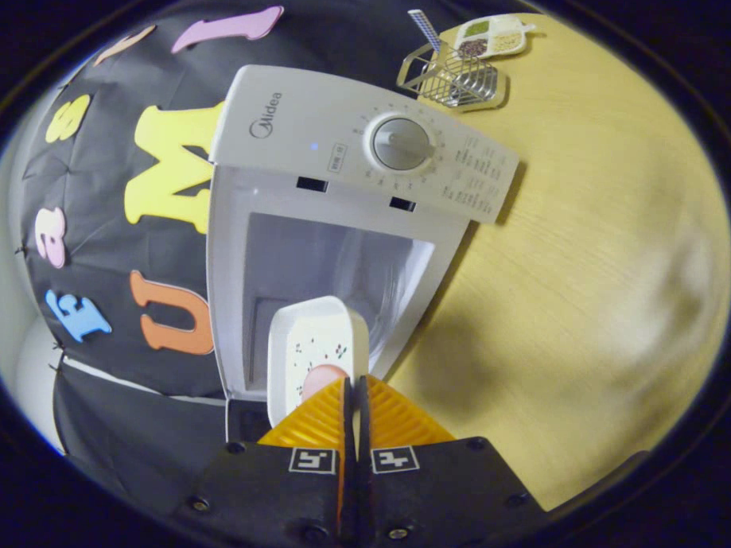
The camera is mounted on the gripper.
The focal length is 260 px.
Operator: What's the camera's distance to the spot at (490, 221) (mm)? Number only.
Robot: 207
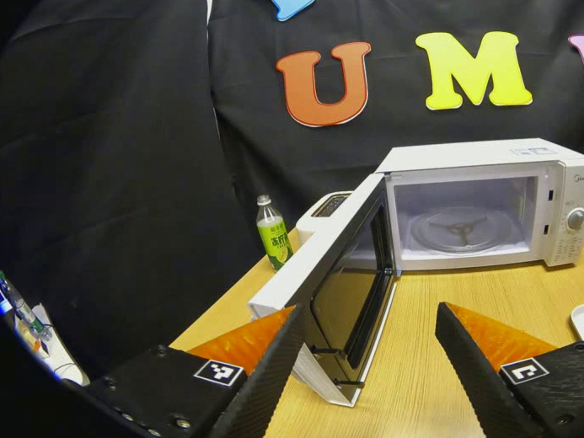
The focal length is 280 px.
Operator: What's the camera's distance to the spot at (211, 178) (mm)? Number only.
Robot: 888
